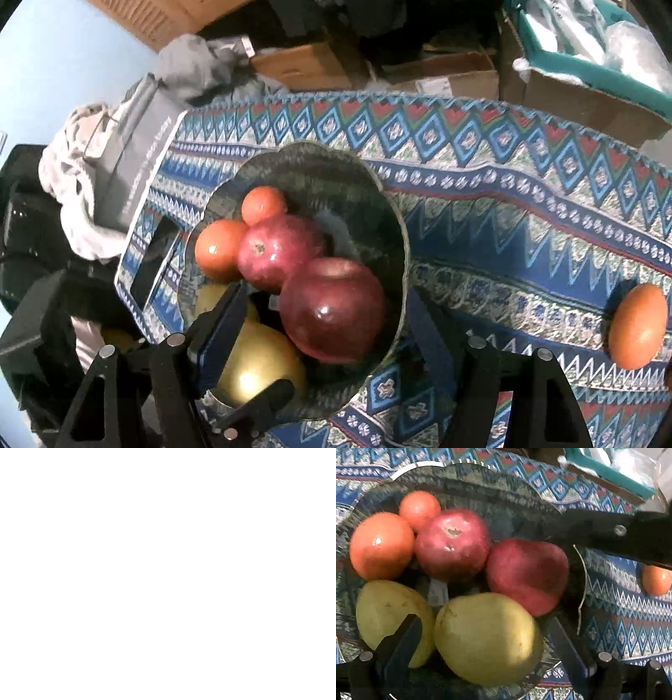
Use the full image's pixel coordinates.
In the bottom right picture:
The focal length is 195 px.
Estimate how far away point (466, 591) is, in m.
0.191
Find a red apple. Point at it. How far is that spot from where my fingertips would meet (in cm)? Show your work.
Where the fingertips would meet: at (484, 614), depth: about 13.1 cm
Red apple: at (453, 544), depth: about 14.9 cm
Forward = object depth - fingertip depth = 14.9 - 13.1 = 1.8 cm
Right of the fingertips: about -2.4 cm
Down from the fingertips: about -5.0 cm
Distance = sqrt(forward^2 + right^2 + down^2) = sqrt(1.8^2 + (-2.4)^2 + (-5.0)^2) = 5.8 cm
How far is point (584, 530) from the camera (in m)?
0.080
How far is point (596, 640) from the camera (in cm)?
16.6
